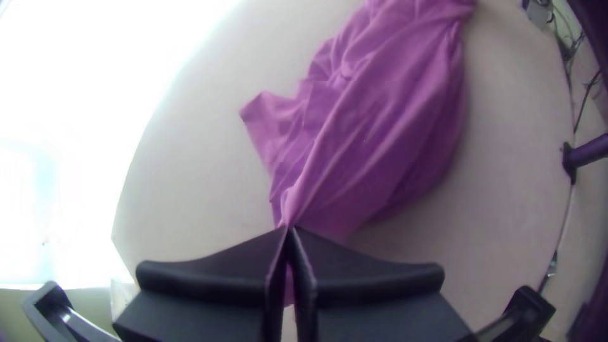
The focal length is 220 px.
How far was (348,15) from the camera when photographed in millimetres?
266

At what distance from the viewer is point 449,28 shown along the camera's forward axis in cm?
18.1

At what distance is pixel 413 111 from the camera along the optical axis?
0.165 meters

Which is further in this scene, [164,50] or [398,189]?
[164,50]

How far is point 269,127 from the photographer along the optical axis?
273mm

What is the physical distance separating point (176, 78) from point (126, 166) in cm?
24.1

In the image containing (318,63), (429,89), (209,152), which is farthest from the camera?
(209,152)

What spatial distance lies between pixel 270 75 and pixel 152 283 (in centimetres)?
31.1

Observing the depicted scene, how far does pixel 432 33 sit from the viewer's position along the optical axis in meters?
0.183

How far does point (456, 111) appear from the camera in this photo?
18.4 centimetres

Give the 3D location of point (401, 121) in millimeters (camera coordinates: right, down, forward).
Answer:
(96, -46, 166)

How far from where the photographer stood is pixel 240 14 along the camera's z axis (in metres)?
0.358

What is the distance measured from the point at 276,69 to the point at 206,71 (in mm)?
151

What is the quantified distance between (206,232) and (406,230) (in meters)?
0.260

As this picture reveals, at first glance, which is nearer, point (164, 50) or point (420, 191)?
point (420, 191)

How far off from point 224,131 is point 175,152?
113 mm

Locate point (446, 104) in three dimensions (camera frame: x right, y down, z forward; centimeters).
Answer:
(16.3, -7.3, 17.4)

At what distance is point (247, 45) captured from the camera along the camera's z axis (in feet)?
1.076

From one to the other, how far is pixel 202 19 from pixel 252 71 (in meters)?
0.298

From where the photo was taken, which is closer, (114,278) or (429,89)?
(429,89)

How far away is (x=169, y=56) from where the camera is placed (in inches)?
17.15

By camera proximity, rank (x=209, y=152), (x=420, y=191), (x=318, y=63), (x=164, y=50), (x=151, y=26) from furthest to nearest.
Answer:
(x=164, y=50) > (x=151, y=26) > (x=209, y=152) > (x=318, y=63) > (x=420, y=191)

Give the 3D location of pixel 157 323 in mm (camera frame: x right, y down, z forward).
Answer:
(-25, 28, 29)
